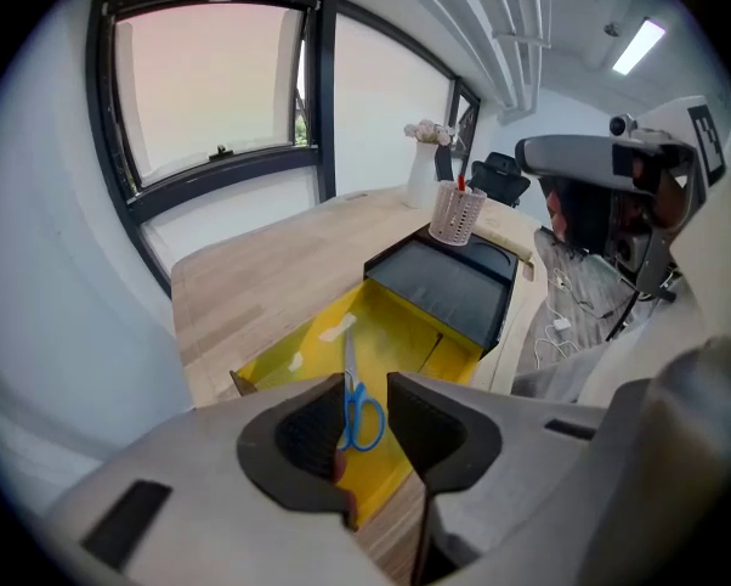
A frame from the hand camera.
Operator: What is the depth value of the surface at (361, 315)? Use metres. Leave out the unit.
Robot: 0.291
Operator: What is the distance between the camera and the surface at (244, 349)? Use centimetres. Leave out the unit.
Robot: 24.3
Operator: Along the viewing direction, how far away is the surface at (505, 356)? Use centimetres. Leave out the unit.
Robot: 24.6
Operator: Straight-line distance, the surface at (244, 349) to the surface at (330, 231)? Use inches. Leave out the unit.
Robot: 14.5
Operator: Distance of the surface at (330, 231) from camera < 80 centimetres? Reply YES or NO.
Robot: YES
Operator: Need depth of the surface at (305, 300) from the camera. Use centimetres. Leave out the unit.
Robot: 31.5
